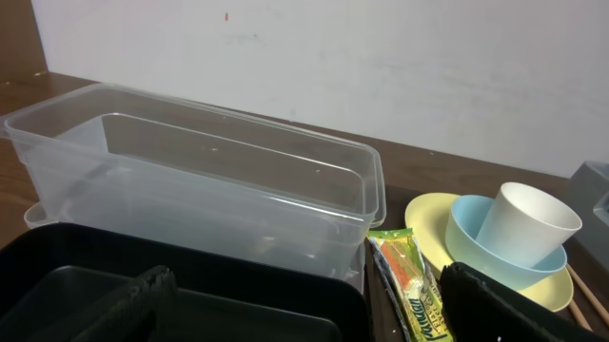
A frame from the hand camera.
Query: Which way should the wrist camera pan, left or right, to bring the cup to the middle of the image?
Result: right
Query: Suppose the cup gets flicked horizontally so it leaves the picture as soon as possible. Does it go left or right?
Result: right
